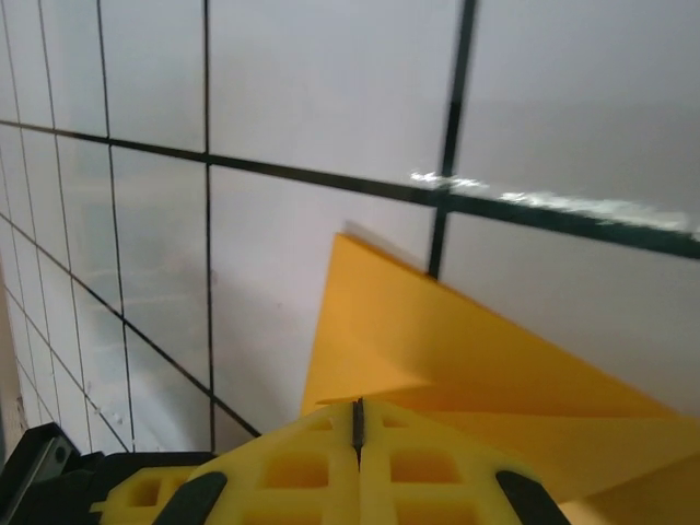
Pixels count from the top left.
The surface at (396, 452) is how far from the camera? 0.070 m
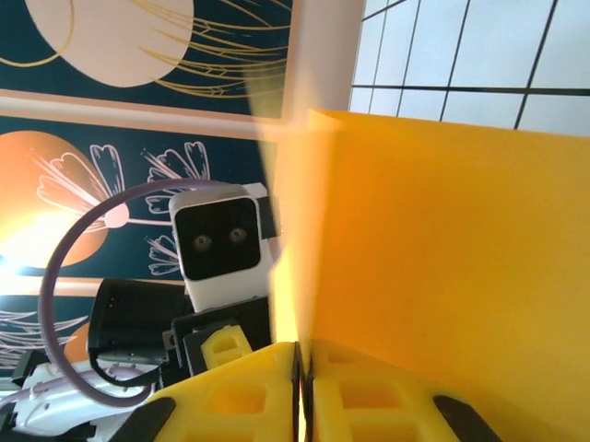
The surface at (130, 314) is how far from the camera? 0.244 m
